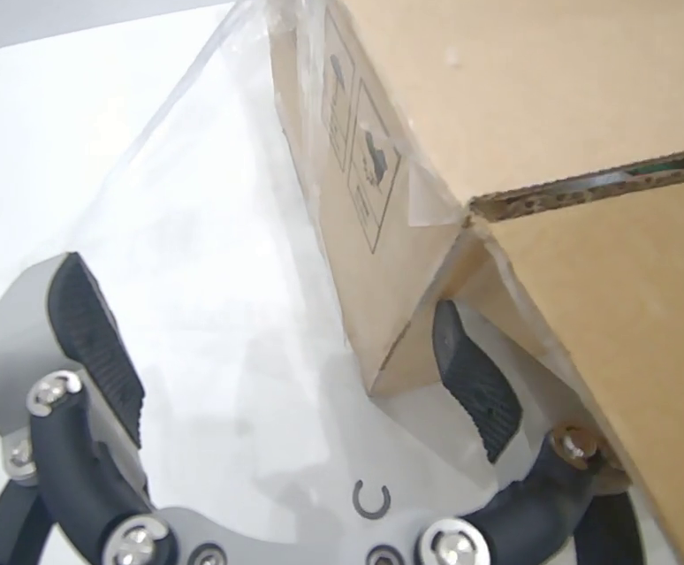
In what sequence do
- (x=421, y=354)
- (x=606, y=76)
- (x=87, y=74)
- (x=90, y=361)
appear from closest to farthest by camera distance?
1. (x=90, y=361)
2. (x=606, y=76)
3. (x=421, y=354)
4. (x=87, y=74)

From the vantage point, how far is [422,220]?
0.354 ft

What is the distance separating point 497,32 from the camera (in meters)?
0.12

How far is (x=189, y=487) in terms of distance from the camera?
0.664ft

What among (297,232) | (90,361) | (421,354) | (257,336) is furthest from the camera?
(297,232)

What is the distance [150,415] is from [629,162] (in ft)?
0.74

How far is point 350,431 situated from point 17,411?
171mm

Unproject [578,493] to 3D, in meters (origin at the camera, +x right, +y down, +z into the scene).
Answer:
(0.040, 0.036, 0.074)

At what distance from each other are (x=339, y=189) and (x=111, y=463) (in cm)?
13.9

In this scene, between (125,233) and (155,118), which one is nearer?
(125,233)

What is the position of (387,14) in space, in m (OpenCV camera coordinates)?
(0.013, -0.077, 0.120)

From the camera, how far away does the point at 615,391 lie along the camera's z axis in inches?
2.68

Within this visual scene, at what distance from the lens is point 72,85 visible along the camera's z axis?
1.069 ft

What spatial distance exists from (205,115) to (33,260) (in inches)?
6.50

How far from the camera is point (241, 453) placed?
0.21m

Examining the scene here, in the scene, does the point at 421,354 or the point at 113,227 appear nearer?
the point at 421,354

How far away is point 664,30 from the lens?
0.12m

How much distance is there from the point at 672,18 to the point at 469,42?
0.06 m

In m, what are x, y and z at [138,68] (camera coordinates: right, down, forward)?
(-0.176, -0.186, 0.339)

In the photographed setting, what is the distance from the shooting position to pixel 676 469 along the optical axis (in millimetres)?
62

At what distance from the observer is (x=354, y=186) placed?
0.16 metres

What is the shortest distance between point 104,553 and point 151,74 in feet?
1.23

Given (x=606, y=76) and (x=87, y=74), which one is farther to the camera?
(x=87, y=74)
